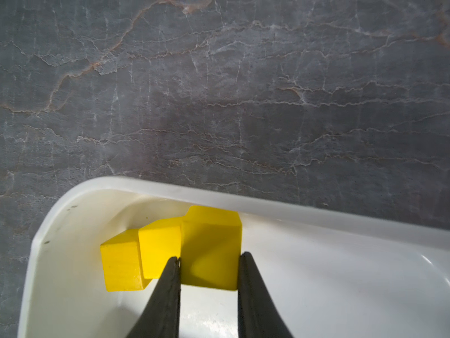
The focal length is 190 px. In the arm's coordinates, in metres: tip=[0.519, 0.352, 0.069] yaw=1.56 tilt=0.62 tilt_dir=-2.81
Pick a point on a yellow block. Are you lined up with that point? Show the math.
Yellow block: at (209, 252)
Where the gripper would land, going straight down: (206, 271)
Error right in the image ≈ 0.004 m
Error up in the image ≈ 0.012 m
Image right, in the arm's axes = (cos(yaw), sin(yaw)) = (cos(1.56), sin(1.56)) = (0.011, 1.000)
Image up, in the arm's axes = (-sin(yaw), cos(yaw)) = (-1.000, 0.011)
Move = error right · image right + error up · image up = 0.004 · (0.011, 1.000) + 0.012 · (-1.000, 0.011) = (-0.012, 0.004) m
Goal = tip + move = (0.519, 0.352) + (-0.012, 0.004) = (0.507, 0.356) m
Length of the move = √((-0.012)² + 0.004²) = 0.013 m
Lined up (within 0.02 m)? 0.013 < 0.02, so yes
